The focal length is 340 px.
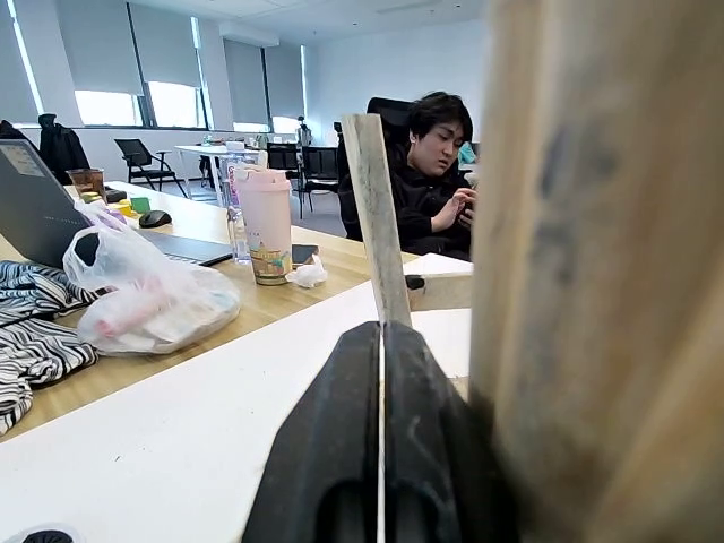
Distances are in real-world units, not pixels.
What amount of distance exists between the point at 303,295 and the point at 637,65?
508 mm

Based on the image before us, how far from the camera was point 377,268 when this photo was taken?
10.7 cm

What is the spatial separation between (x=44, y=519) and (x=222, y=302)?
260mm

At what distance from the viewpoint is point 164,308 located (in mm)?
392

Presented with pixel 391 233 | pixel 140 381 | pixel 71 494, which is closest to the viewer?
pixel 391 233

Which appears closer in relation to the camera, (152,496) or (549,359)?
(549,359)

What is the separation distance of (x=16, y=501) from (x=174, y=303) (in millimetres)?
219

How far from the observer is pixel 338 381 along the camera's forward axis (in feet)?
0.228

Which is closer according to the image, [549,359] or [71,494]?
[549,359]

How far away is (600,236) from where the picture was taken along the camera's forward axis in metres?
0.052

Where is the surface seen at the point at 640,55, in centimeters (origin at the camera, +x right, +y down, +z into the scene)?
(3.2, -2.9, 4.1)

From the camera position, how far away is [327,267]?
0.636m

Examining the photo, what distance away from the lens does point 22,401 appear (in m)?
0.298

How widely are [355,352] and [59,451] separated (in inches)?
12.28

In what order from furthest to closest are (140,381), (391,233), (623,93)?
1. (140,381)
2. (391,233)
3. (623,93)

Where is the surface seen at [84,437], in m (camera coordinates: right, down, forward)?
(-0.229, 0.111, 0.271)

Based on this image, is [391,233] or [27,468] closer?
[391,233]

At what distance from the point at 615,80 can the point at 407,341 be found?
0.194ft

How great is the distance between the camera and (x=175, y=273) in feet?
1.352

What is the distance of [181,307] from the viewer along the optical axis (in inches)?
15.76

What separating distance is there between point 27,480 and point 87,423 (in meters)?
0.054

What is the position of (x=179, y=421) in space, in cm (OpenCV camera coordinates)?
(-16.4, 10.5, 29.0)

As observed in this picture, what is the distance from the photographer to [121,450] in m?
0.262
